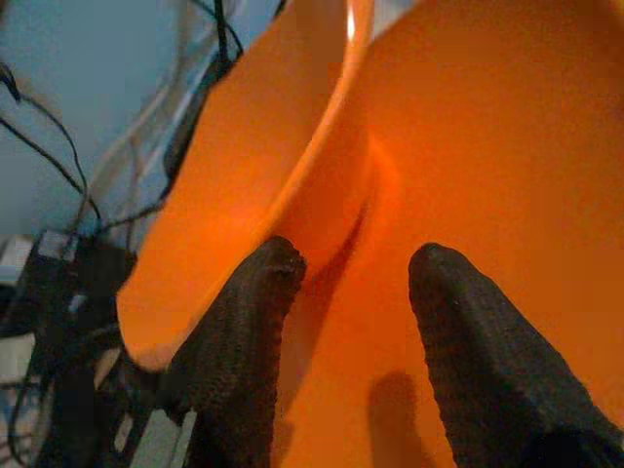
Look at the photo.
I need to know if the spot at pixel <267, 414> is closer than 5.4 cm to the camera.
no
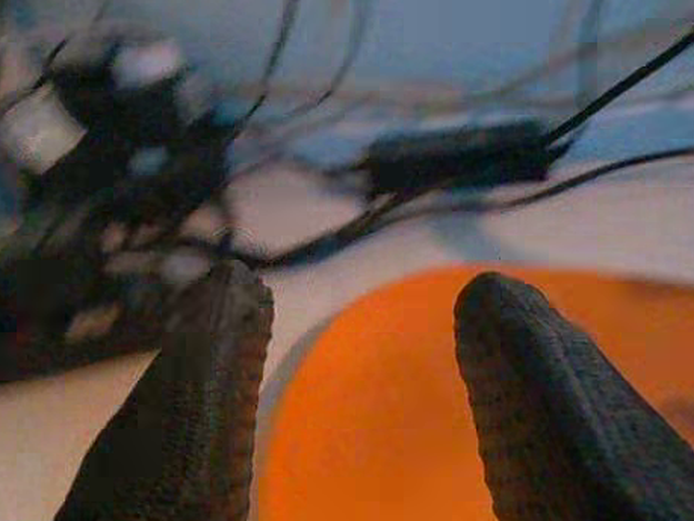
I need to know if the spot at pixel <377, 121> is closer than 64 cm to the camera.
yes
